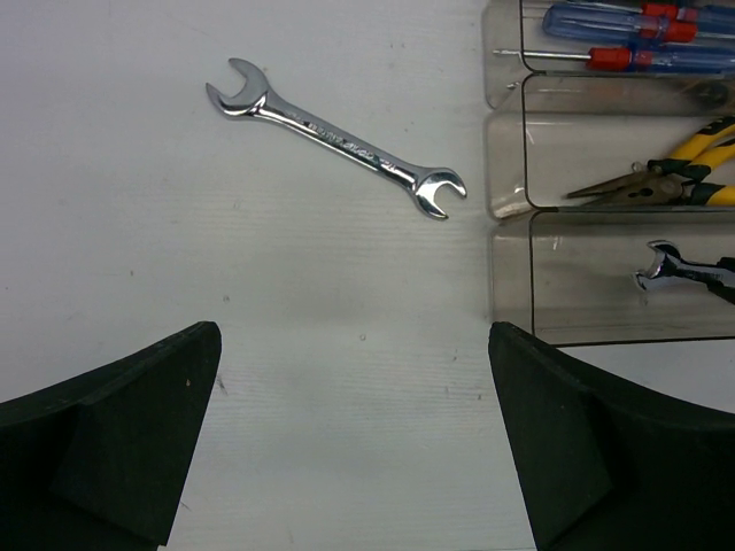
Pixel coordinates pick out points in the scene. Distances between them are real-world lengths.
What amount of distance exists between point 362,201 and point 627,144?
0.648ft

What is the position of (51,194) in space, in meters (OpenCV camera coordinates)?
(-0.200, -0.055, 0.278)

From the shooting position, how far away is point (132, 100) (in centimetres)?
28.4

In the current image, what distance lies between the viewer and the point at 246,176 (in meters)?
0.291

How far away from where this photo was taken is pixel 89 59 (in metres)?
0.282

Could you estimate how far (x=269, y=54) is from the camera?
294 mm

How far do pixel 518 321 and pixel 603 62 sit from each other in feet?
0.612

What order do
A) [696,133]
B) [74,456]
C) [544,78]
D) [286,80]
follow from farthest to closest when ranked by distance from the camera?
1. [696,133]
2. [286,80]
3. [544,78]
4. [74,456]

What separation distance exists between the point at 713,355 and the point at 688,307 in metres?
0.041

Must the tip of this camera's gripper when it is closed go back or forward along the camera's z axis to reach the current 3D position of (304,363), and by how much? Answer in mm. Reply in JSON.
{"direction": "forward", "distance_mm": 144}

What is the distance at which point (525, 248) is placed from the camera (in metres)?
0.311

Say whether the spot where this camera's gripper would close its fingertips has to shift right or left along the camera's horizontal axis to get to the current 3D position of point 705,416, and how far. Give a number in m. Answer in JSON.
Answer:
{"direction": "right", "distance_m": 0.059}

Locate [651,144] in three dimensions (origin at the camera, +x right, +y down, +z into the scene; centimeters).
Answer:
(20.4, -10.0, 32.2)

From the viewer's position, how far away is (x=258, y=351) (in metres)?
0.291

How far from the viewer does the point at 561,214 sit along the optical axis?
1.017 feet

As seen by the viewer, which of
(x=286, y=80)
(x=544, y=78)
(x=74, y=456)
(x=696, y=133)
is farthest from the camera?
(x=696, y=133)

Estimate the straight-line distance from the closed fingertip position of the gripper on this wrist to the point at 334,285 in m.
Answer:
0.149

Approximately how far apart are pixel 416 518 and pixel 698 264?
26.1cm

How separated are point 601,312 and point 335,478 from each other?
8.51 inches

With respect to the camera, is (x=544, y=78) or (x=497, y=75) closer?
(x=544, y=78)

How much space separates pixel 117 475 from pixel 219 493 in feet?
0.733

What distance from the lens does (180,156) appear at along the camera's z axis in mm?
287

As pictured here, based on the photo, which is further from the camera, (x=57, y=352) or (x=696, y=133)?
(x=696, y=133)

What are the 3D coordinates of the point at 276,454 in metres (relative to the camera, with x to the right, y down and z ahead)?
(-0.061, 0.112, 0.291)

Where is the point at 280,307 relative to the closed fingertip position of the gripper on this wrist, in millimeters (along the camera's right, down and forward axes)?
(-52, 0, 143)

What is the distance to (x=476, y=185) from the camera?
30.8cm
